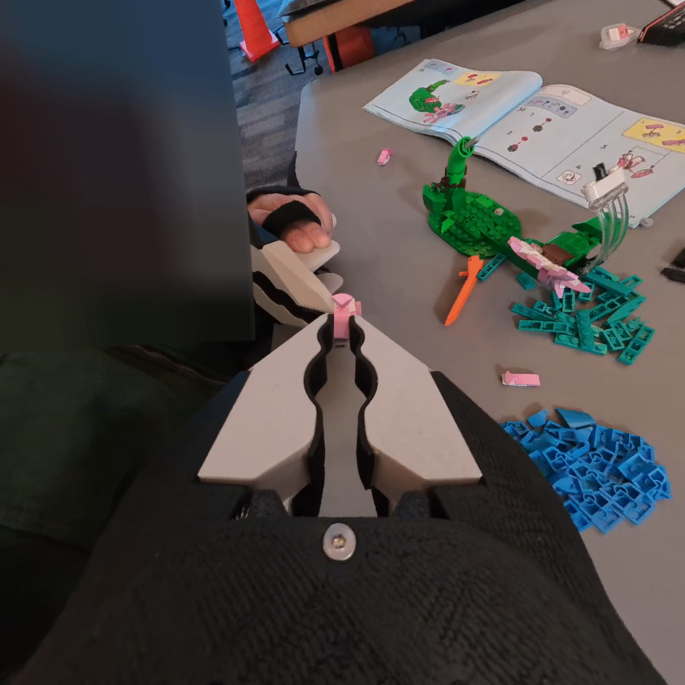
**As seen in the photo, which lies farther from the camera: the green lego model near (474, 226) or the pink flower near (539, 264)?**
The green lego model.

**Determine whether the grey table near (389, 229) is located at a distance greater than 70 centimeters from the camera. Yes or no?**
No.

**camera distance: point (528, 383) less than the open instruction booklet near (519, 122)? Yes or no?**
Yes.

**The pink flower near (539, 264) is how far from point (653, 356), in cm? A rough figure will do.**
About 11 centimeters.

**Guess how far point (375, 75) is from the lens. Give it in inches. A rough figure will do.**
About 18 inches.

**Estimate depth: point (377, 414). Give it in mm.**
About 80 millimeters.

